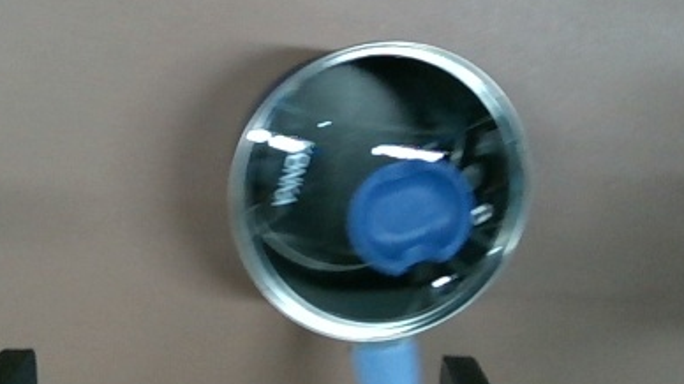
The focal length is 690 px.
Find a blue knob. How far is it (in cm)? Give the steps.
Position in the image: (406, 221)
Opposite edges: (348, 233), (473, 196)
Apparent size = sqrt((473 - 348)^2 + (233 - 196)^2) = 130 px
Real size: about 6.5 cm
Distance from the camera = focal length * real size / apparent size = 690 * 6.5 / 130 = 34.5 cm
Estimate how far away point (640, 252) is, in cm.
51.2
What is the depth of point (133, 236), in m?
0.45
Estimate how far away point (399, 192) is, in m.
0.33
